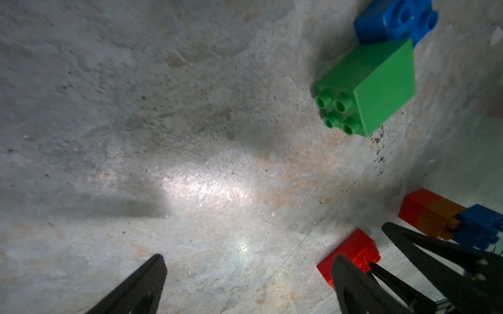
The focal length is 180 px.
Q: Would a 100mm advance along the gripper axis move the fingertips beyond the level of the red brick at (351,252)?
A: Yes
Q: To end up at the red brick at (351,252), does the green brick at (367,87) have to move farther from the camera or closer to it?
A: Farther
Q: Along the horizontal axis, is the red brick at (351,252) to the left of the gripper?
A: No
